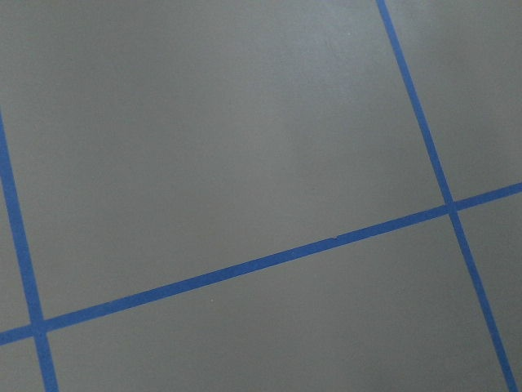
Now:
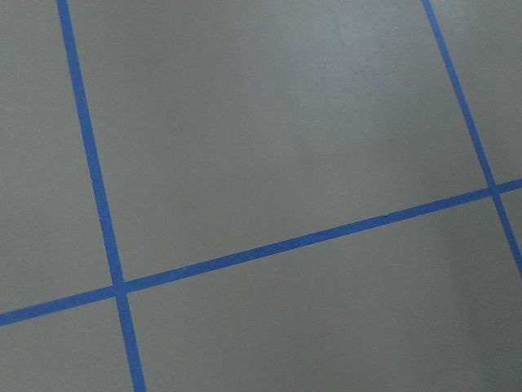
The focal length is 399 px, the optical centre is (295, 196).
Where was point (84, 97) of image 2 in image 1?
[0, 116]
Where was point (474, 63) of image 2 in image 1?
[432, 71]
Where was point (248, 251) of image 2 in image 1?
[183, 282]
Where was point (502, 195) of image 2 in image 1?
[459, 212]
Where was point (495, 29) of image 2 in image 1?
[455, 34]
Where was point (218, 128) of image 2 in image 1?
[150, 148]
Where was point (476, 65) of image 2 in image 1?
[434, 73]
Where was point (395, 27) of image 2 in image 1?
[348, 33]
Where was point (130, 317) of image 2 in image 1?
[50, 358]
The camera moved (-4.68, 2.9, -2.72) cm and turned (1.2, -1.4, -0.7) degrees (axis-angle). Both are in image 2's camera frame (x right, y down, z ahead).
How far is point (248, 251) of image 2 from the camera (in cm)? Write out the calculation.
Same point in image 1: (183, 282)
Lens distortion: small
With the camera's turn undone = (183, 282) rotated by (-1.2, 1.4, 0.7) degrees = (192, 289)
Disparity in x = 192 - 248 = -56 px
Pixels from centre = 192 - 295 = -103 px
Depth = (focal length × move right - pixels from centre × move ahead) / disparity = (399 × (-4.68) - (-103) × (-2.72)) / (-56) = (-1867.32 - 280.16) / (-56) = -2147.48 / (-56) = 38.3 cm
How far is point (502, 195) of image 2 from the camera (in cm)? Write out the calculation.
Same point in image 1: (459, 212)
Lens distortion: small
With the camera's turn undone = (459, 212) rotated by (-1.2, 1.4, 0.7) degrees = (470, 223)
Disparity in x = 470 - 502 = -32 px
Pixels from centre = 470 - 295 = 175 px
Depth = (focal length × move right - pixels from centre × move ahead) / disparity = (399 × (-4.68) - 175 × (-2.72)) / (-32) = (-1867.32 - (-476)) / (-32) = -1391.32 / (-32) = 43.5 cm
